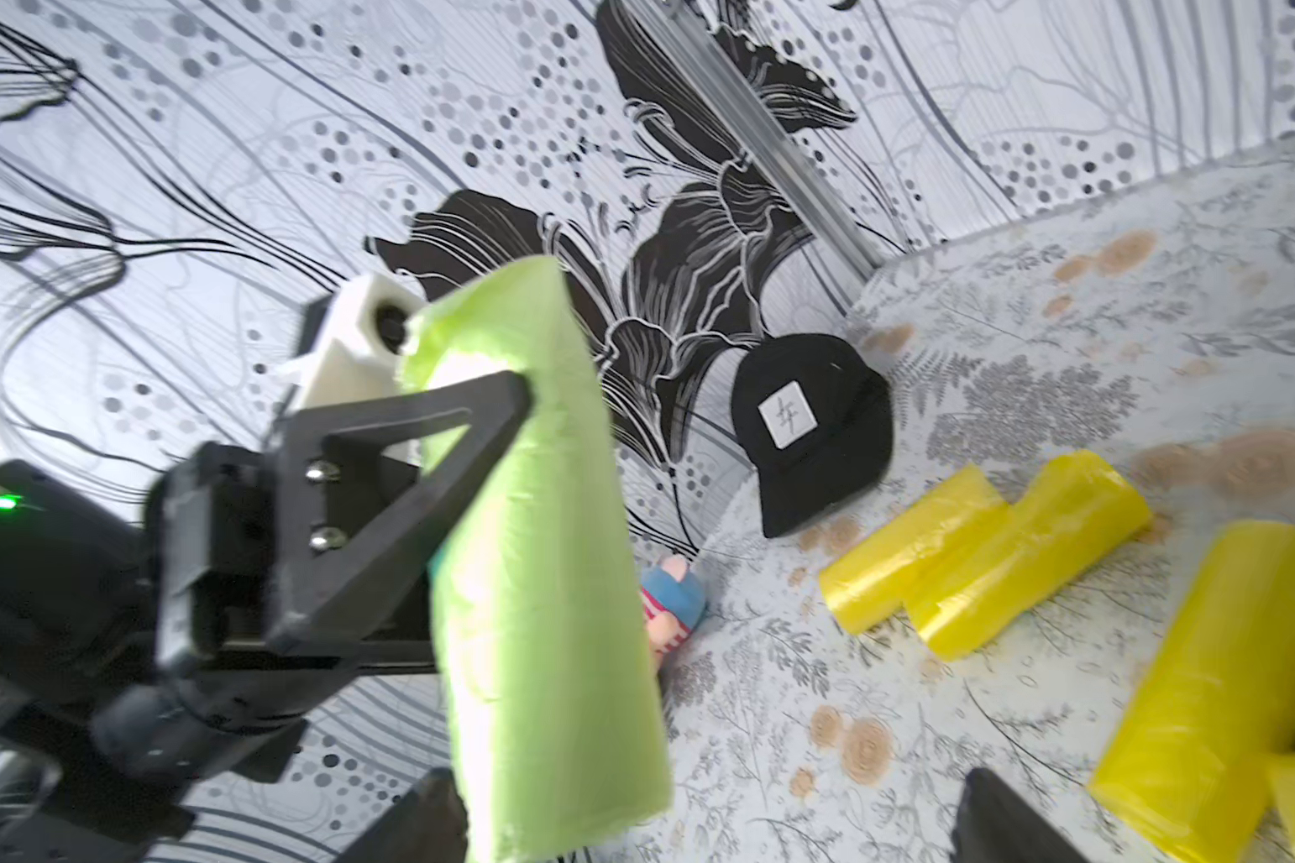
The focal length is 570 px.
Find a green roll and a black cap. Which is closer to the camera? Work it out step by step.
Green roll: pixel (562, 765), depth ≈ 12.4 cm
Black cap: pixel (814, 429), depth ≈ 56.6 cm
Depths: 12.4 < 56.6
Answer: green roll
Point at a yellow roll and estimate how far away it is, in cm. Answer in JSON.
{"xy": [1217, 709], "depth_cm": 21.9}
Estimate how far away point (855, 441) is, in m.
0.54
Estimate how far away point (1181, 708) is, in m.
0.23
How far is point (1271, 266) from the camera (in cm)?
34.5
